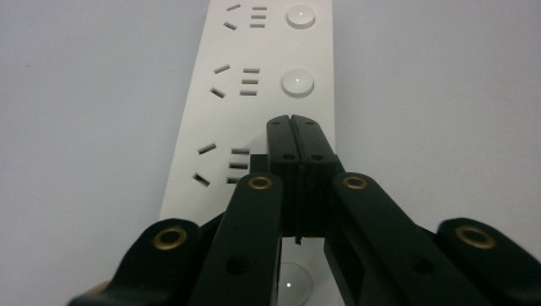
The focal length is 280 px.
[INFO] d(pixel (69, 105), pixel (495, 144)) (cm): 24.8
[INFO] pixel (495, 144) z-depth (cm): 14.6
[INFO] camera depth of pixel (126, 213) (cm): 14.2
